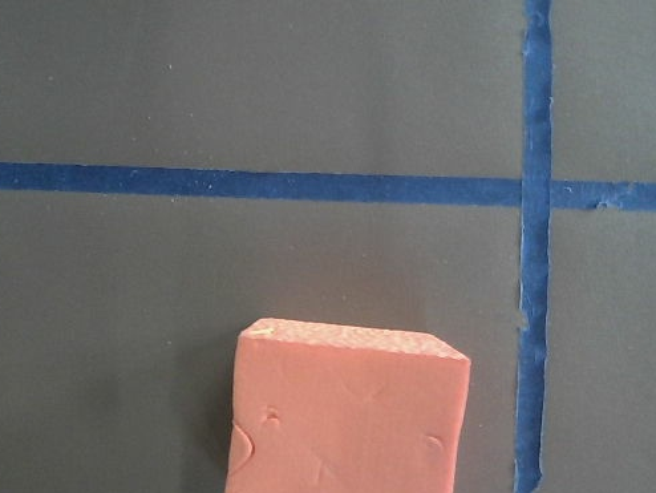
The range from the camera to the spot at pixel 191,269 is 217 millimetres.
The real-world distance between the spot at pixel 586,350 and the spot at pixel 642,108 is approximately 86 millimetres.
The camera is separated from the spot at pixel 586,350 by 216 millimetres.
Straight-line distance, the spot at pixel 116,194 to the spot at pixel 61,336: 54 millimetres.
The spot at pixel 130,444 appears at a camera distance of 213 millimetres.
